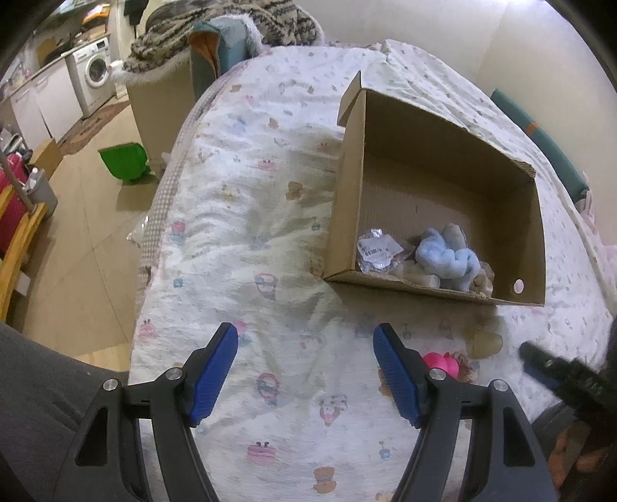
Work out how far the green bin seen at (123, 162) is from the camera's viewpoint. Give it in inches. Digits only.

29.4

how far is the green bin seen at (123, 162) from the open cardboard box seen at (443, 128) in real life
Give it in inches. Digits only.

44.6

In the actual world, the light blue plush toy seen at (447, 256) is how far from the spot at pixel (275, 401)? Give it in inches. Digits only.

8.4

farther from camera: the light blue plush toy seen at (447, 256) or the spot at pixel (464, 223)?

spot at pixel (464, 223)

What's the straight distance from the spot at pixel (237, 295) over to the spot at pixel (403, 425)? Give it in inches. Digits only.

8.2

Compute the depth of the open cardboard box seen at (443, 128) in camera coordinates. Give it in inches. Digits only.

7.9

